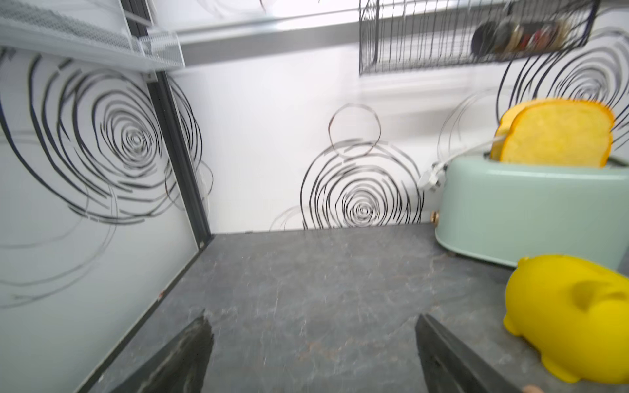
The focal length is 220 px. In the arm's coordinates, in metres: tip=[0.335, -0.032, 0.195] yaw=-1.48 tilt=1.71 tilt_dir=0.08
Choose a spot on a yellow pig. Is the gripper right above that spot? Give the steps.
Yellow pig: at (572, 316)
Where the gripper would land: below the image
Error right in the image ~ 0.235 m
Error up in the image ~ 0.086 m
Image right, in the arm's axes = (cos(yaw), sin(yaw)) = (cos(-1.48), sin(-1.48)) = (0.091, -0.996)
Image up, in the arm's axes = (-sin(yaw), cos(yaw)) = (0.996, 0.091)
Move = error right * image right + error up * image up = 0.235 * (0.091, -0.996) + 0.086 * (0.996, 0.091) = (0.107, -0.226) m
Goal = tip + move = (0.335, -0.032) + (0.107, -0.226) = (0.442, -0.258) m
Distance to move = sqrt(0.107**2 + (-0.226)**2) = 0.250 m
Lined up (within 0.02 m)? 0.250 >= 0.02, so no
